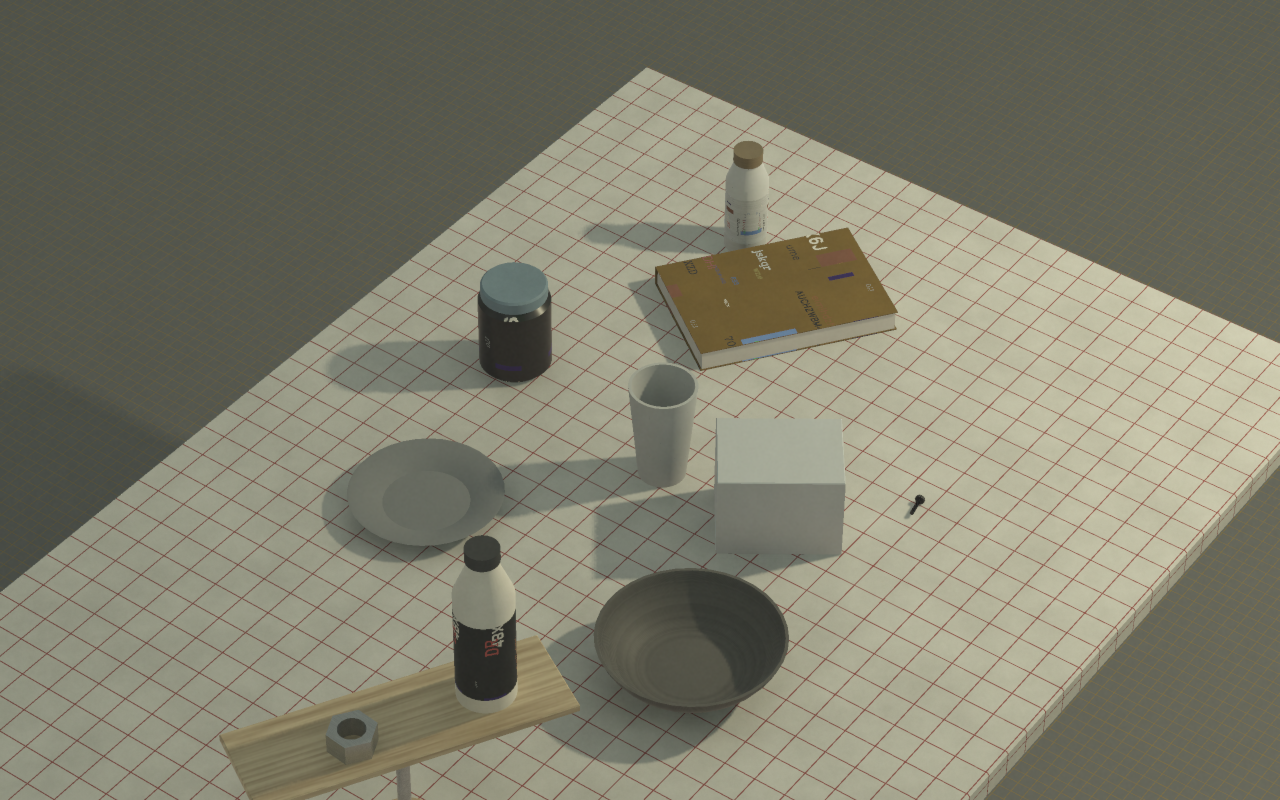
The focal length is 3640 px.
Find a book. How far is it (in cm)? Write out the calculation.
Position in the image: (775, 298)
Edges: (674, 319), (876, 277)
Size in the image = √((876 - 674)² + (319 - 277)²) = 206 px
Actual size ≈ 21.1 cm
Depth = focal length · actual size / size in the image = 3640 · 21.1 / 206 = 372.8 cm
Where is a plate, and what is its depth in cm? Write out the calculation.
Position in the image: (425, 492)
Edges: (347, 492), (504, 492)
Size in the image = 504 - 347 = 157 px
Actual size ≈ 14.8 cm
Depth = focal length · actual size / size in the image = 3640 · 14.8 / 157 = 343.1 cm
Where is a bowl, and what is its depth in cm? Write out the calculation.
Position in the image: (691, 639)
Edges: (594, 640), (788, 640)
Size in the image = 788 - 594 = 194 px
Actual size ≈ 17.3 cm
Depth = focal length · actual size / size in the image = 3640 · 17.3 / 194 = 324.6 cm
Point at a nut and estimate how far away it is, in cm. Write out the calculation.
Position in the image: (355, 746)
Edges: (326, 743), (377, 731)
Size in the image = √((377 - 326)² + (743 - 731)²) = 52 px
Actual size ≈ 4.3 cm
Depth = focal length · actual size / size in the image = 3640 · 4.3 / 52 = 301.0 cm
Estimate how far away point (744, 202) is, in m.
3.671
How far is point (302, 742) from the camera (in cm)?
301.8
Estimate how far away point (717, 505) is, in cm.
334.6
